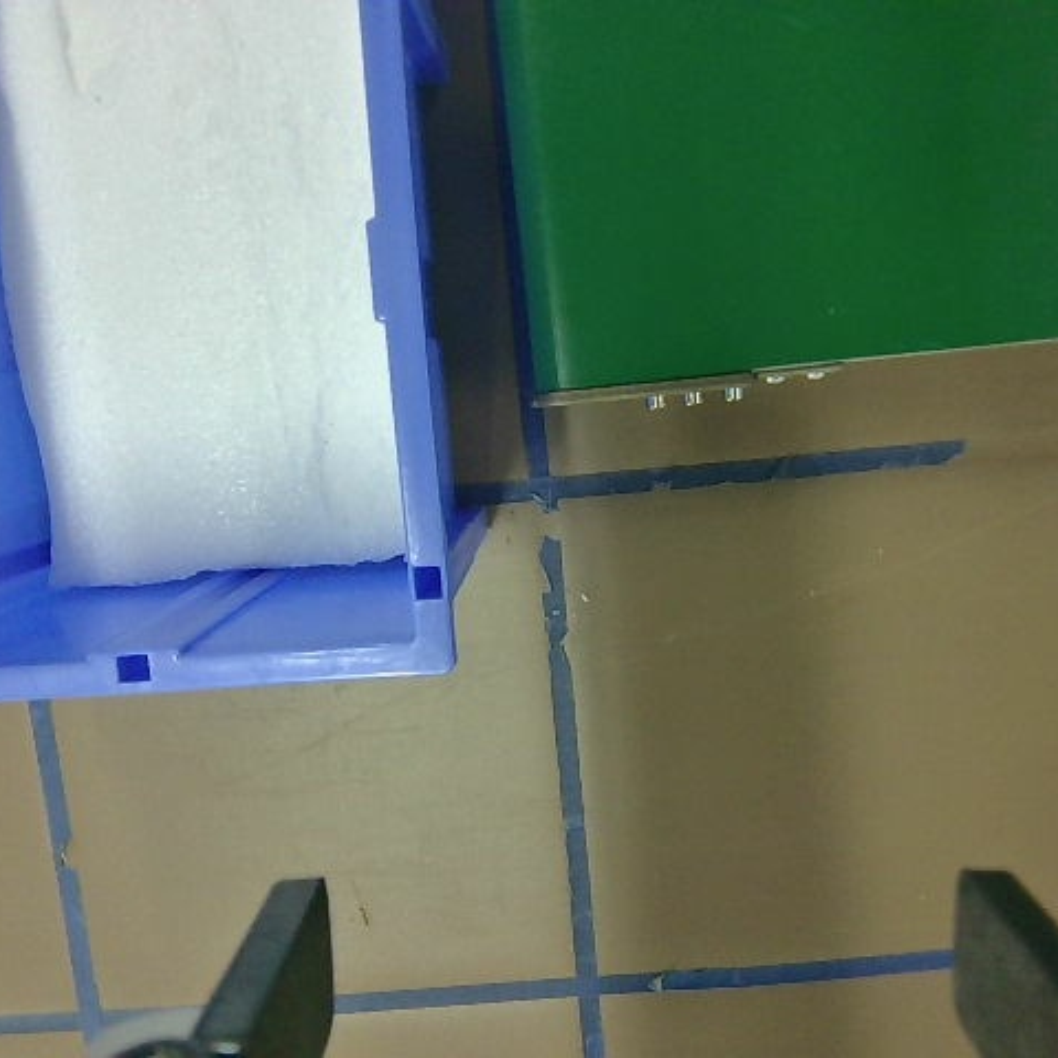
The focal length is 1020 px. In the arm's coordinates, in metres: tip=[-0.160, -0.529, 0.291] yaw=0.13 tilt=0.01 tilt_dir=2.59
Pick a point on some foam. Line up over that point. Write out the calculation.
Foam: at (179, 142)
Where the gripper would land: (594, 591)
Offset right in the picture ≈ -0.160 m
Offset up in the picture ≈ 0.186 m
Picture right, in the arm's axes = (cos(yaw), sin(yaw)) = (cos(0.13), sin(0.13)) = (0.992, 0.130)
Picture up, in the arm's axes = (-sin(yaw), cos(yaw)) = (-0.130, 0.992)
Move = offset right × picture right + offset up × picture up = -0.160 × (0.992, 0.130) + 0.186 × (-0.130, 0.992) = (-0.183, 0.164) m
New position = tip + move = (-0.160, -0.529) + (-0.183, 0.164) = (-0.343, -0.365) m
Length of the move = √((-0.183)² + 0.164²) = 0.246 m
Lined up before the move (within 0.02 m)? 0.246 ≥ 0.02, so no
